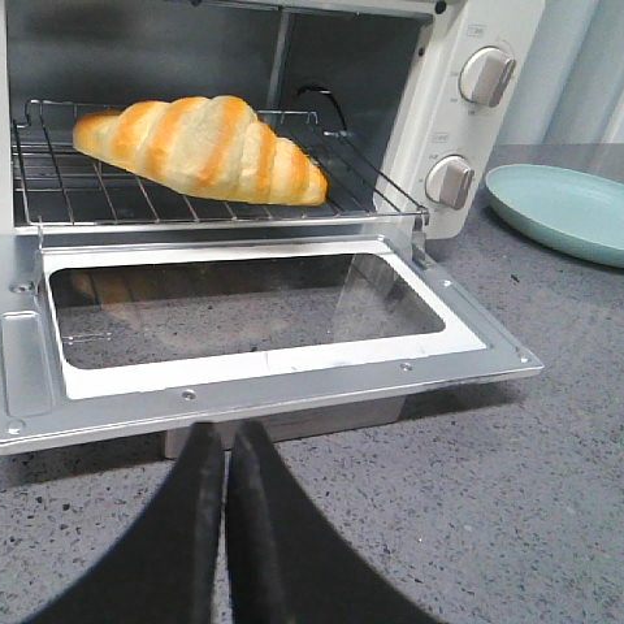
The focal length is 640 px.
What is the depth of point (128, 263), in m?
0.390
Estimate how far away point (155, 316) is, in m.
0.409
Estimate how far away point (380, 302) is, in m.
0.441
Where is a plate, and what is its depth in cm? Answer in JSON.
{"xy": [585, 215], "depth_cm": 63.6}
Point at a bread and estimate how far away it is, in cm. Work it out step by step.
Pixel: (200, 146)
Edge pixels: (73, 132), (306, 156)
Apparent size = √((306 - 73)² + (156 - 132)²) = 234 px
Physical size ≈ 13.8 cm
Depth = focal length × physical size / apparent size = 640 × 13.8 / 234 = 37.7 cm
